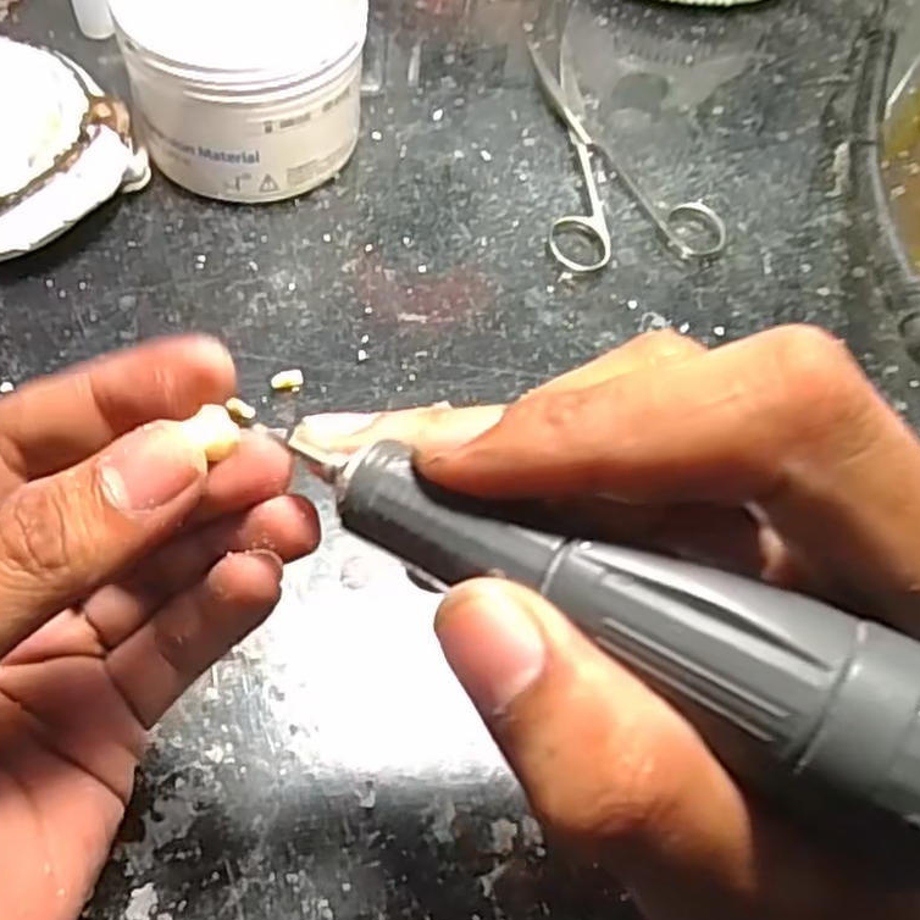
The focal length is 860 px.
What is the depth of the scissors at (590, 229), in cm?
37.0
